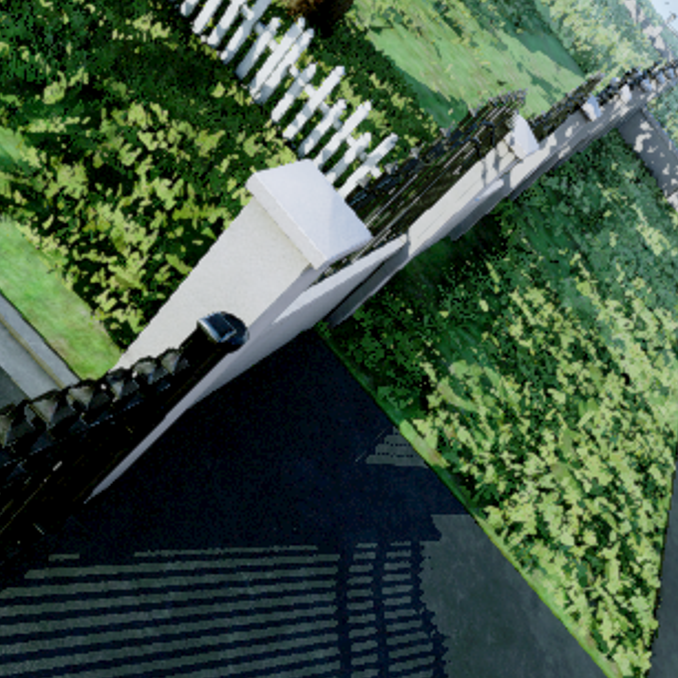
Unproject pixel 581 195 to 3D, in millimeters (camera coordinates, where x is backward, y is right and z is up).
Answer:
(-16103, 5619, 3208)

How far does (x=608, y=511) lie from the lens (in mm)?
8546

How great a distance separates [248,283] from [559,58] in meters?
22.1

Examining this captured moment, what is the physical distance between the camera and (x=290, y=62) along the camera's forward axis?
763cm

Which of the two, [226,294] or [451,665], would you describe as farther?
[451,665]

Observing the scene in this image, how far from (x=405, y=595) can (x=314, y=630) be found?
102cm

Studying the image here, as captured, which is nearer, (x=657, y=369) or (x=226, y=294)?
(x=226, y=294)

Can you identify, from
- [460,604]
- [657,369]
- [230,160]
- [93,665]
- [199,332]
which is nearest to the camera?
[199,332]

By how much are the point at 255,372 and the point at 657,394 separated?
8820 mm

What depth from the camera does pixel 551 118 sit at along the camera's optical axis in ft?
22.6

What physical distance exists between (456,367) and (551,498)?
185cm

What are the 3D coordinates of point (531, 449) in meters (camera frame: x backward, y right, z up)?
(-8.12, 2.31, -1.33)

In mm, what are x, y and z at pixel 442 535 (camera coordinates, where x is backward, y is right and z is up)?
(-6279, 976, -1827)

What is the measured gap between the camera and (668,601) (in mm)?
8241

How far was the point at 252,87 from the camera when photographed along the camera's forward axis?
26.0ft

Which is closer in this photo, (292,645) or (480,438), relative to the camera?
(292,645)

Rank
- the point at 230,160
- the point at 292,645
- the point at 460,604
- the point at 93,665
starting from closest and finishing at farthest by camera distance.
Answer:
the point at 93,665, the point at 292,645, the point at 460,604, the point at 230,160

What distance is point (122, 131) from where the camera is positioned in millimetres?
6409

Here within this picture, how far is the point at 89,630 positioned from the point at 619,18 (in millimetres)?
44509

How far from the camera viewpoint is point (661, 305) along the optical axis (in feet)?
50.1

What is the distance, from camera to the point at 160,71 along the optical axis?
730cm

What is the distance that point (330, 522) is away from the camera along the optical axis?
5.53 metres

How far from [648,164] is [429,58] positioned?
505 inches
